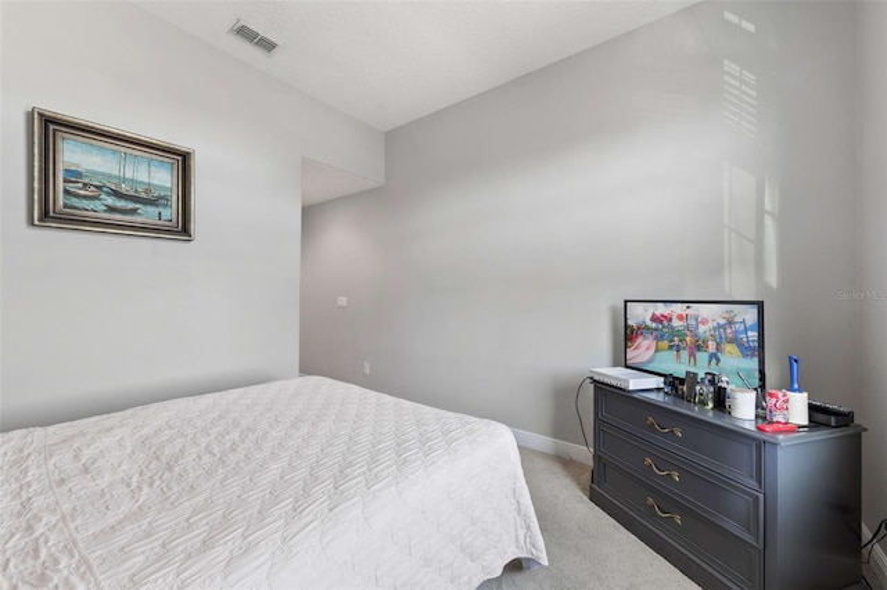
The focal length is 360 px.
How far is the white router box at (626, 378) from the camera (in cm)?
193.8
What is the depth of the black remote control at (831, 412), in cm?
137.6
